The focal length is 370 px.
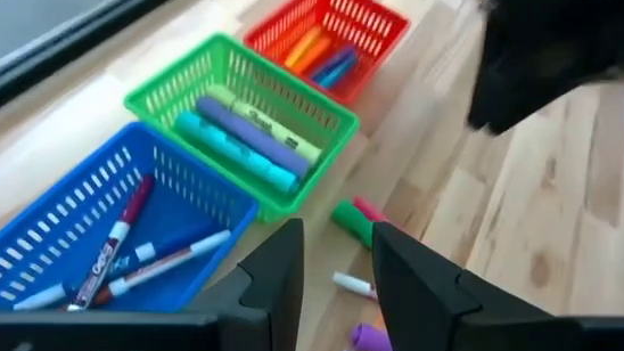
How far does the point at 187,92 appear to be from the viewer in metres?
0.322

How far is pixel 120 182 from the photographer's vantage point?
0.274 m

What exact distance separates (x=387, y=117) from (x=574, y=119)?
25.1 cm

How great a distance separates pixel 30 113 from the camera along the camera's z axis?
31.2 centimetres

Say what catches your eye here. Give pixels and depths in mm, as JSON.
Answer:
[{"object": "green basket", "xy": [172, 81], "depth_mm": 302}, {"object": "yellow-green marker", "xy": [274, 130], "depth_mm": 330}, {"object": "blue basket", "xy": [13, 251], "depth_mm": 219}]

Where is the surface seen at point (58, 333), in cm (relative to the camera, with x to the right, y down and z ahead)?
(-2.4, 1.5, 3.4)

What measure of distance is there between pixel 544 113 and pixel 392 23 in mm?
223

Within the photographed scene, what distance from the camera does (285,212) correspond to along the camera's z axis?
0.250m

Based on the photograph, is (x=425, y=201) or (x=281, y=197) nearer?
(x=281, y=197)

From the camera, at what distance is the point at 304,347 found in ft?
0.871

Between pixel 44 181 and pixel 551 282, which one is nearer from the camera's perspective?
pixel 44 181

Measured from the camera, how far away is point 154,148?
0.887ft

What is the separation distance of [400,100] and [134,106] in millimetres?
268

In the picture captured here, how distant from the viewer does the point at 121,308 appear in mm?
251

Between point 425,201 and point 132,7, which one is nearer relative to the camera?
point 425,201

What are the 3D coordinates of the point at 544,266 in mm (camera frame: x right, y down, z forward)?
(216, 84, 339)

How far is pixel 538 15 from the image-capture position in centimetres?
18.9

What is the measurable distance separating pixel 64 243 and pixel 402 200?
0.895 ft
